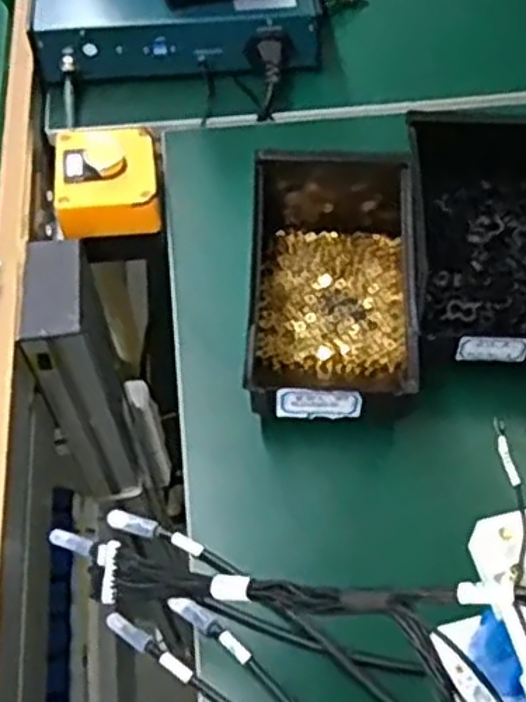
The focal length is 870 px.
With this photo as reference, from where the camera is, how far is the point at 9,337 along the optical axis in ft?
1.784

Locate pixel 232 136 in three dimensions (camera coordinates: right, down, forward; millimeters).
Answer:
(-24, -169, 691)

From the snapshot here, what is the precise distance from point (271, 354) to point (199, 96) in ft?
0.891

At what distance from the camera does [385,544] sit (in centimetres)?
54.7

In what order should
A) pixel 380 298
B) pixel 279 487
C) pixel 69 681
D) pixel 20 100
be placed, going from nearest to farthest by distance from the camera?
pixel 279 487 < pixel 380 298 < pixel 20 100 < pixel 69 681

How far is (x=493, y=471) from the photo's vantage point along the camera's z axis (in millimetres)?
554

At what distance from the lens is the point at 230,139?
689mm

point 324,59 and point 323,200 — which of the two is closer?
point 323,200

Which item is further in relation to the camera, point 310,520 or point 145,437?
point 145,437

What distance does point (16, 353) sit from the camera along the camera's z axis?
1.807ft

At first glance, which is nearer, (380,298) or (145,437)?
(380,298)

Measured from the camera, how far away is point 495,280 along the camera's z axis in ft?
1.909

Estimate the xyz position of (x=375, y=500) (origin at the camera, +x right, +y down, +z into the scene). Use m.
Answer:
(0.071, 0.095, 0.546)

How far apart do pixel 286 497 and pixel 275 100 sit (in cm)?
35.8

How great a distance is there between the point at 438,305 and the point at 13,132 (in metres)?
0.336

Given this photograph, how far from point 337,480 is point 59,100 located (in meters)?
0.387

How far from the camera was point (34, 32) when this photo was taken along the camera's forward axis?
691mm

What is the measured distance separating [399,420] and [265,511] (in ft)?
0.335

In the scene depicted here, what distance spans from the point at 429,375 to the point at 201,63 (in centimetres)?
33.7

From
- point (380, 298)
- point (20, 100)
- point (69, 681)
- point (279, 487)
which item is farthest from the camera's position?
point (69, 681)

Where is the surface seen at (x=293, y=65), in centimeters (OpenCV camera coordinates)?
(2.6, -23.8, 72.6)

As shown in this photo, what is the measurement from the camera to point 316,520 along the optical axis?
1.759 ft

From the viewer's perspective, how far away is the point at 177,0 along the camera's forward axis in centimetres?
68.8
